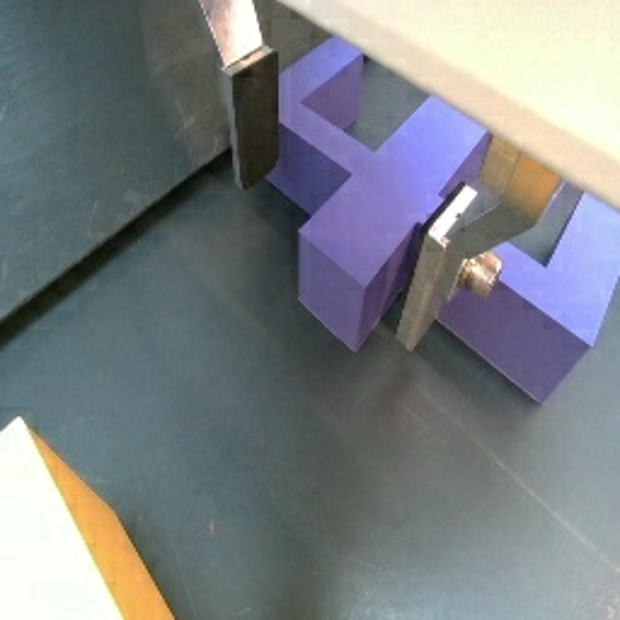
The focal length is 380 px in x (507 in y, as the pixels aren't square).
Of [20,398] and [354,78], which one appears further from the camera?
[354,78]

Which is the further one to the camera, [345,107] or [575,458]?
[345,107]

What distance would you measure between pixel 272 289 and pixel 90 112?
0.309ft

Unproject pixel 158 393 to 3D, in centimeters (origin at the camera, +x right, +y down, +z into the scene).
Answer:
(-5.3, 2.2, 14.0)

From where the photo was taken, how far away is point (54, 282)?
0.163m

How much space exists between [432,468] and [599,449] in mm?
61

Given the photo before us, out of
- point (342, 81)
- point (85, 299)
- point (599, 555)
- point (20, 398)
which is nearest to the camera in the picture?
point (599, 555)

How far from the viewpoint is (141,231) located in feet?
0.584

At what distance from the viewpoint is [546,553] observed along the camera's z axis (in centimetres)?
11.7

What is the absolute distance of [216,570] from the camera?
11.3 centimetres

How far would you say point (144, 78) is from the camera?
16.9 cm

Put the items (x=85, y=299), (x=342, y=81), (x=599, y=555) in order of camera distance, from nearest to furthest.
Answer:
(x=599, y=555) → (x=85, y=299) → (x=342, y=81)

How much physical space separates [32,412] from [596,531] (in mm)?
193

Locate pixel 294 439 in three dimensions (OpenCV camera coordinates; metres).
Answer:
(-0.003, 0.033, 0.132)

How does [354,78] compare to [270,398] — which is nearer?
[270,398]

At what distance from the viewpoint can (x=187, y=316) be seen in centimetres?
15.6

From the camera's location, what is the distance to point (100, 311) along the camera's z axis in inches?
6.15

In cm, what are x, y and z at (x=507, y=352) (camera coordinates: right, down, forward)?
(7.6, 1.1, 14.0)

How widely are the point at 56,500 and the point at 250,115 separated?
12.6 cm

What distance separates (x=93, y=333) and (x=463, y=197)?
14.1cm

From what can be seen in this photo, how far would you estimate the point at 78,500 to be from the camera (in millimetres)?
80

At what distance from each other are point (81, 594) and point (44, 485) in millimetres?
17

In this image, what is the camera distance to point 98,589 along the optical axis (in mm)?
63
